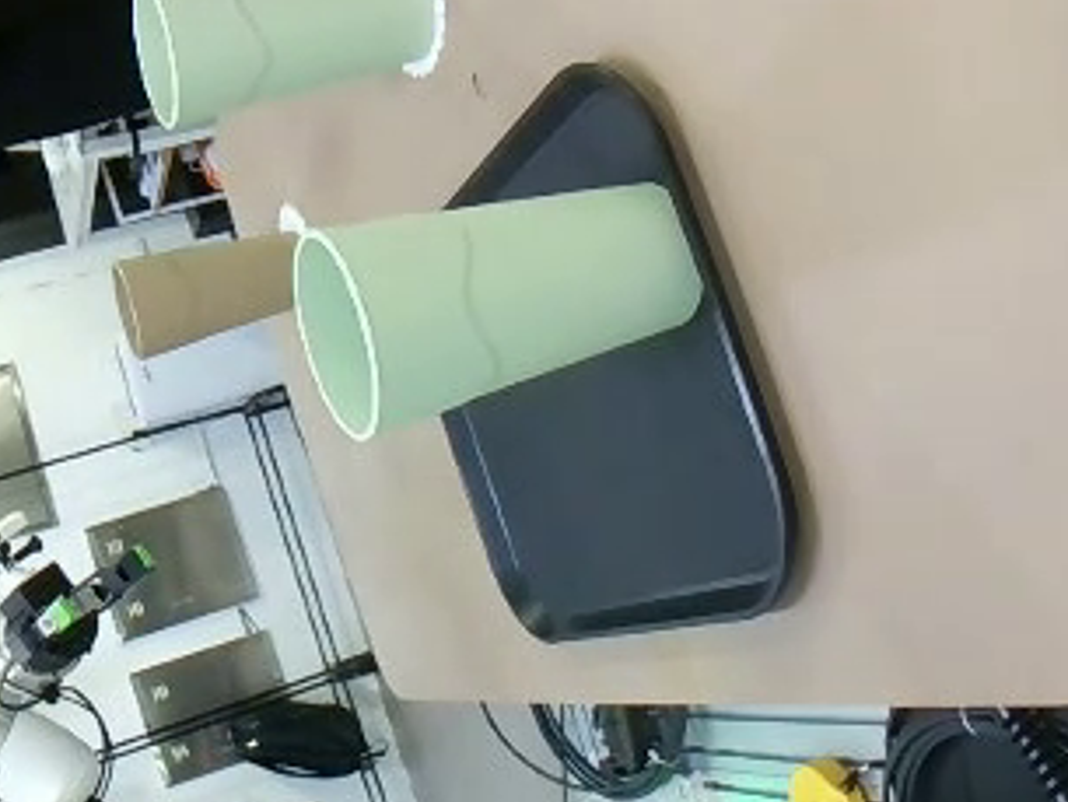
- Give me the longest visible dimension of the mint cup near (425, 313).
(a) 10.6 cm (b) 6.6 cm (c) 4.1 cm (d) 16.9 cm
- (d) 16.9 cm
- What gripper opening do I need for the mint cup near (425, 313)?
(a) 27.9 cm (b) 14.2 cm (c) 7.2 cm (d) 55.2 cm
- (c) 7.2 cm
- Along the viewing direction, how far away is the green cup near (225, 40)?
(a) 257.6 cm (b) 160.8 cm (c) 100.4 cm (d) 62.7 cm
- (d) 62.7 cm
